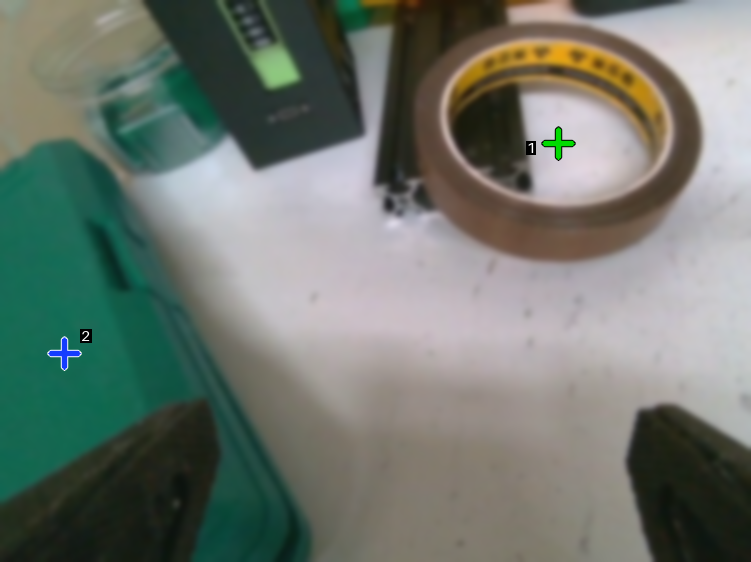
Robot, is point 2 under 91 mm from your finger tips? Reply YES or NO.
NO.
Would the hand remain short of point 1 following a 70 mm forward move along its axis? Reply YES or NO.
YES.
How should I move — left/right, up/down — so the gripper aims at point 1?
53 mm to the right, 18 mm up.
